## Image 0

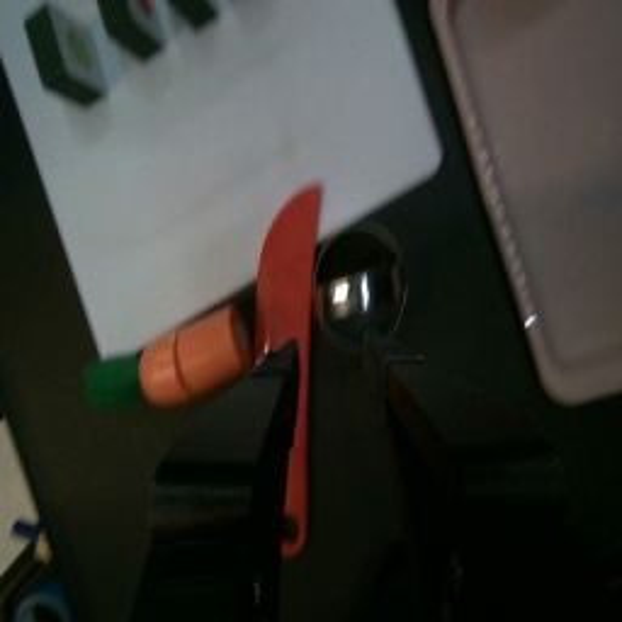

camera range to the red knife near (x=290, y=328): 27.1 centimeters
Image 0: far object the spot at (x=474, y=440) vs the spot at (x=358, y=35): the spot at (x=358, y=35)
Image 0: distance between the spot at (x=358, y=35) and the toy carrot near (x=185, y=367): 20.9 centimeters
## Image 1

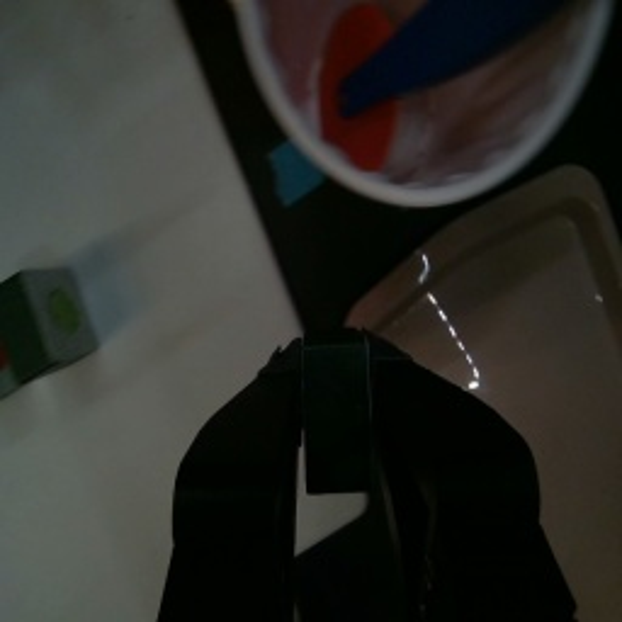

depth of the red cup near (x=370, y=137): 20.1 centimeters
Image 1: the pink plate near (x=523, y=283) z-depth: 21.0 centimeters
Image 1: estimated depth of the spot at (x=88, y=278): 21.5 centimeters
